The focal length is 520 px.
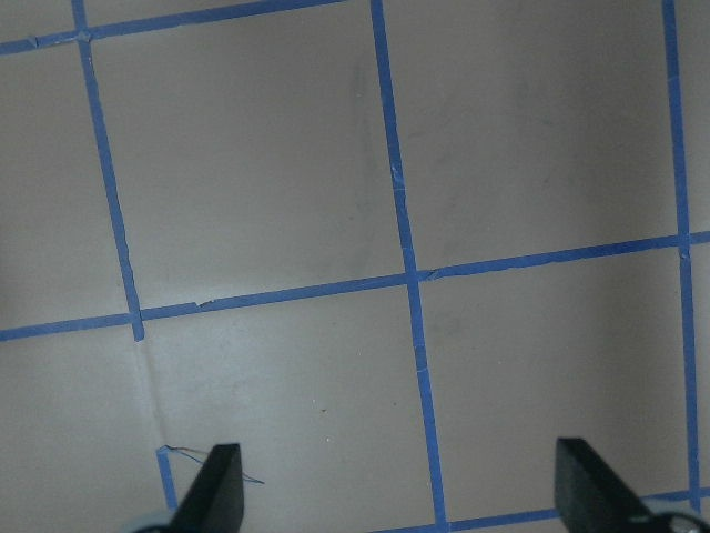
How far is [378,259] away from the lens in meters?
0.449

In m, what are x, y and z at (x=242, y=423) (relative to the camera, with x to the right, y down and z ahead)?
(-0.104, 0.142, 0.472)

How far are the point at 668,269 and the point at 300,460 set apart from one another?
372 mm

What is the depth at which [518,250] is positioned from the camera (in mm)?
448

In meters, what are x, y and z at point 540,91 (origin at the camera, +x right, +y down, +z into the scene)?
(0.153, -0.146, 0.426)

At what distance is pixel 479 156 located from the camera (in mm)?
435

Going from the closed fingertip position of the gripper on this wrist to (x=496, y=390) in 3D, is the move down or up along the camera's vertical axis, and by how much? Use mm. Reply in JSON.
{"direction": "down", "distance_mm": 53}

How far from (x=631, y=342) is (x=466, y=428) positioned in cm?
16.7

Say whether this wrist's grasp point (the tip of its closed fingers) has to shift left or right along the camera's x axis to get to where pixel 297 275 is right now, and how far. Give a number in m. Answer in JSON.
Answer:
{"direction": "left", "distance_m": 0.063}

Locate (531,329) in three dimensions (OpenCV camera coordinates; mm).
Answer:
(157, 54, 459)

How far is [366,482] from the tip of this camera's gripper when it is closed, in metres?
0.352

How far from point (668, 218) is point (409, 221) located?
0.223m

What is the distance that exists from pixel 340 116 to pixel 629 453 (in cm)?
40.5

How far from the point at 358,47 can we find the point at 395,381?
28.8 cm

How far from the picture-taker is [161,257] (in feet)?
1.468

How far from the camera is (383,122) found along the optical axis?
1.410ft

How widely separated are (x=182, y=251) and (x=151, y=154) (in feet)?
0.278

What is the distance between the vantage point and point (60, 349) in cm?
46.0

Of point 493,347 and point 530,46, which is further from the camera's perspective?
point 493,347

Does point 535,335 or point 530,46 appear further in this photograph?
point 535,335

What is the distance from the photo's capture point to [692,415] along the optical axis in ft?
1.552

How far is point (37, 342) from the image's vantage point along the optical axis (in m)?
0.459

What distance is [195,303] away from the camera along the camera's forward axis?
0.454m

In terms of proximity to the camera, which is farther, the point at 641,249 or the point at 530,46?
the point at 641,249

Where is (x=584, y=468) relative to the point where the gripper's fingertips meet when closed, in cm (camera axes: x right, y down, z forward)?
(4.4, -0.9, -3.4)
